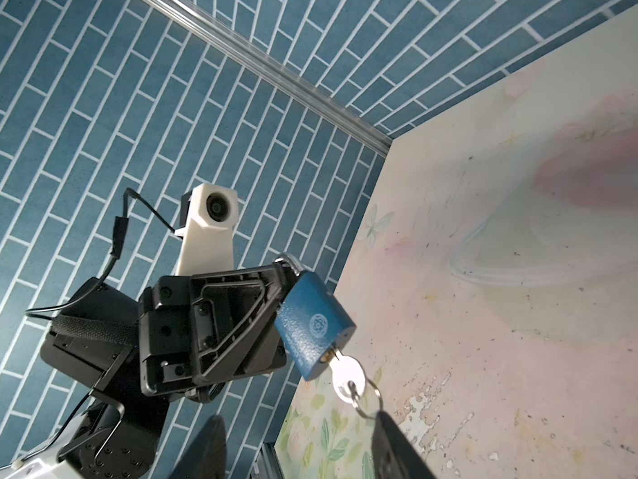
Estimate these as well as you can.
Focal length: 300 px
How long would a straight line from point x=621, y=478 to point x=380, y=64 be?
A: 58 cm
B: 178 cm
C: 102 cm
A
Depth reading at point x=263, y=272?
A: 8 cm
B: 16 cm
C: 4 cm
B
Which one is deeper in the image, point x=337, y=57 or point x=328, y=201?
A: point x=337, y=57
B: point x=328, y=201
B
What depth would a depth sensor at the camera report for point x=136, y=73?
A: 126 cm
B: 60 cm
B
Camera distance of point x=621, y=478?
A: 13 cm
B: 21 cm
B
